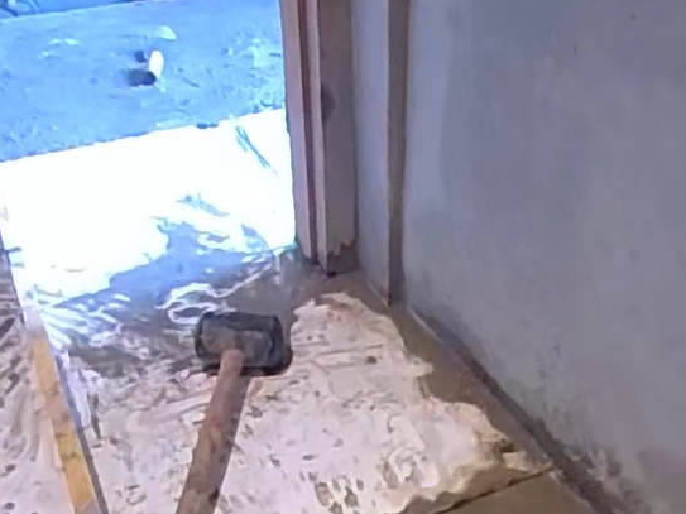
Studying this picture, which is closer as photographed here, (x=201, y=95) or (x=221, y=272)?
(x=221, y=272)

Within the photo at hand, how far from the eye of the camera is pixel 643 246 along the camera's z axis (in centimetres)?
57.0

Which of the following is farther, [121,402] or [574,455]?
[121,402]

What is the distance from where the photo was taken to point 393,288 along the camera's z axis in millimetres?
981

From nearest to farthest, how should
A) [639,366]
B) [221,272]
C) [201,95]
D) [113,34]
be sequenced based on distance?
[639,366], [221,272], [201,95], [113,34]

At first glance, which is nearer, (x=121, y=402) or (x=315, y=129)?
(x=121, y=402)

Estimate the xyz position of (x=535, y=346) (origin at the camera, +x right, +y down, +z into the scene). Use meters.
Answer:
(0.178, 0.084, 0.740)

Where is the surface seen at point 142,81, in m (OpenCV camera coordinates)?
(-0.434, -0.379, 1.701)

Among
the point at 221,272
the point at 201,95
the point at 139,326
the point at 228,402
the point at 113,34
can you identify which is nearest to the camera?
the point at 228,402

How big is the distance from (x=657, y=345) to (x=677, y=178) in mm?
126

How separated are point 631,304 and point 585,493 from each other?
0.687ft

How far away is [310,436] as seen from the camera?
78.8 centimetres

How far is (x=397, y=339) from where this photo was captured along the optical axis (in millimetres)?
920

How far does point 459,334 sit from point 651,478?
0.909ft

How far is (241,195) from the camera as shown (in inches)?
49.42

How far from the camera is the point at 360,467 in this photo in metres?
0.755

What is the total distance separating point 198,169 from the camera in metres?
1.284

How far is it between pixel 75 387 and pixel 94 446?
0.094 metres

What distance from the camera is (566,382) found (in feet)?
2.330

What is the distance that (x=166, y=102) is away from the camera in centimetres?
169.3

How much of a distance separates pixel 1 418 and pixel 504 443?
51.8cm

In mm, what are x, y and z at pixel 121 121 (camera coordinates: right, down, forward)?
(-454, -277, 1613)

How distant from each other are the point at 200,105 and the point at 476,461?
44.25 inches
